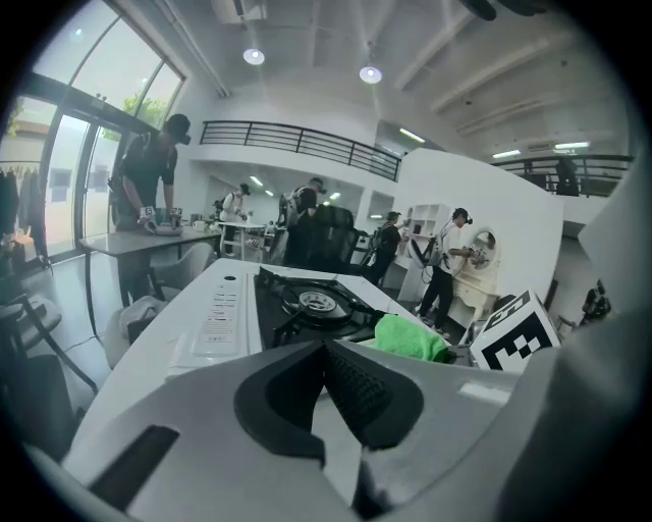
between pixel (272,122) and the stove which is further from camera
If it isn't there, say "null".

pixel (272,122)

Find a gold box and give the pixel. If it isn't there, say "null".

null

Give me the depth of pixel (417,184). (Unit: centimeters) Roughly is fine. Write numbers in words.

three hundred twelve centimetres

